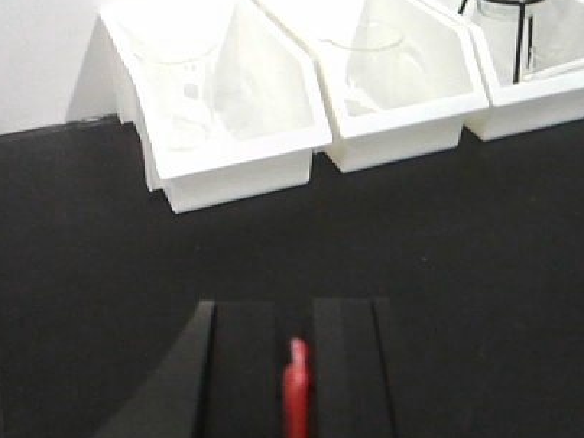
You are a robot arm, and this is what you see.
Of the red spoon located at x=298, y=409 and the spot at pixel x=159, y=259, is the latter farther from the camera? yes
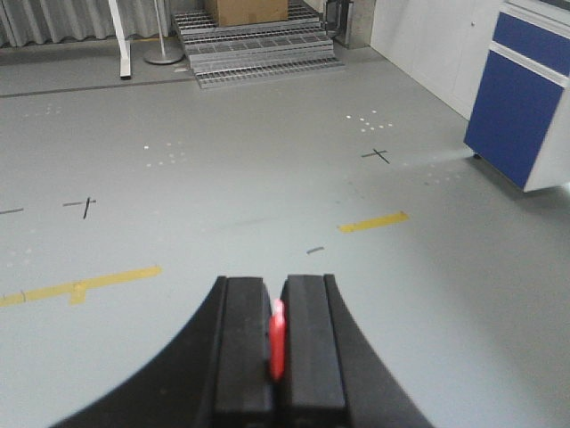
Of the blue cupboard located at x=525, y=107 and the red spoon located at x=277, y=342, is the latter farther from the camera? no
